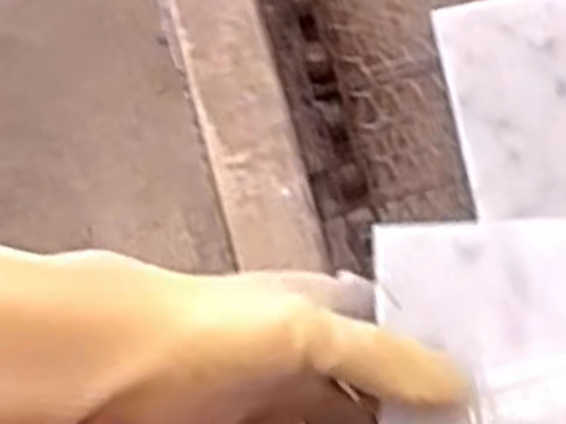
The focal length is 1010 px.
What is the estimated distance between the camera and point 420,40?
55.7 cm

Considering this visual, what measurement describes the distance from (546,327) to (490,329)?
2.1cm

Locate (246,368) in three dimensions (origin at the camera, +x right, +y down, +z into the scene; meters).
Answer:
(-0.012, 0.054, 0.352)

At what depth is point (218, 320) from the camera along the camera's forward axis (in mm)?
354

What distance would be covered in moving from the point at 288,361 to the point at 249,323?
1.9cm

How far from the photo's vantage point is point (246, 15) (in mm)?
548

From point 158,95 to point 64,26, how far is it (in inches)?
6.79

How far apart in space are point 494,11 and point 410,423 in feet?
0.830

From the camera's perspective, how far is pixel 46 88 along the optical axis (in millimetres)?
1405

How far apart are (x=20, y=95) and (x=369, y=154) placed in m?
0.963

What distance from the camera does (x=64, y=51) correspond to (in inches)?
55.52

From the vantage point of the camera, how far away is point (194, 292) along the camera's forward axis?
359mm

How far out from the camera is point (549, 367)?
0.364m

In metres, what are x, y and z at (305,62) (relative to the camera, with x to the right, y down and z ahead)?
(0.013, -0.081, 0.549)

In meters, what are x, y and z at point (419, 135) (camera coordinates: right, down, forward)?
(0.075, -0.042, 0.550)

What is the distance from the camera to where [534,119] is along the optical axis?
517mm

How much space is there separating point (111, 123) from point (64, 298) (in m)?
1.037

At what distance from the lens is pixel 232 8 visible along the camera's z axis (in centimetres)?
55.0
